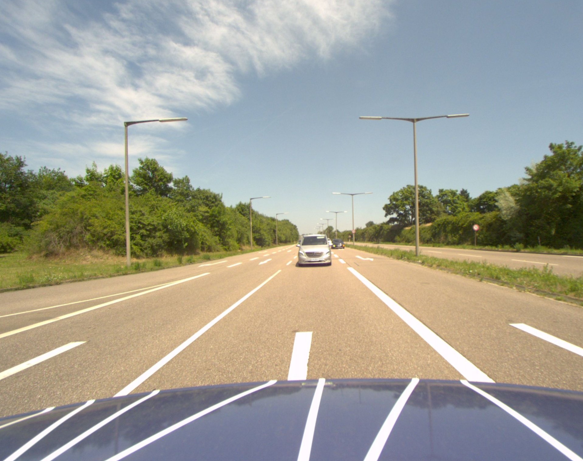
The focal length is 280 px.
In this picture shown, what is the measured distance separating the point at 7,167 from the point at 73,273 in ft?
128

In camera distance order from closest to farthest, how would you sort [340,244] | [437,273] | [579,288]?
[579,288] < [437,273] < [340,244]

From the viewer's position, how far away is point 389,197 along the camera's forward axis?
60.9m

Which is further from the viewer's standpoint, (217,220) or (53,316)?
(217,220)

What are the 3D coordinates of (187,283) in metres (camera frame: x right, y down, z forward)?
(-4.30, 2.27, 12.24)

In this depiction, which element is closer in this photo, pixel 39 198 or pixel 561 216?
pixel 561 216

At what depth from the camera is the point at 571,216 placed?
19950 mm

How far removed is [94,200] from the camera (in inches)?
1018

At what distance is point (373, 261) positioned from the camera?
18.2 m

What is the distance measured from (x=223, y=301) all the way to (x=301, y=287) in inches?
110

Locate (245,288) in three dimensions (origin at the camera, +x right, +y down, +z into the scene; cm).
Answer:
(-157, 209, 1002)

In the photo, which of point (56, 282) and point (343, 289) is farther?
point (56, 282)

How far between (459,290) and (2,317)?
12168mm

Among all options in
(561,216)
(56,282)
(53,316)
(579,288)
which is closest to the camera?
(579,288)

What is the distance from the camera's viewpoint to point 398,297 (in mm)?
7301

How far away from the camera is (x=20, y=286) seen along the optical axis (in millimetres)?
11897

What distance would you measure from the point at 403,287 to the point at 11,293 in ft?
46.7

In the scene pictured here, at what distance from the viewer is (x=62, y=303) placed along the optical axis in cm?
926

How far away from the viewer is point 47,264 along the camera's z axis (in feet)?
67.7

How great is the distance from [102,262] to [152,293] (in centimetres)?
1396

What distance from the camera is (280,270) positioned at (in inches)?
608

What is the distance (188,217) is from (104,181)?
9527 mm

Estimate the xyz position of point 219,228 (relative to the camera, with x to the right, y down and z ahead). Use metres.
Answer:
(-9.41, -0.13, 38.66)
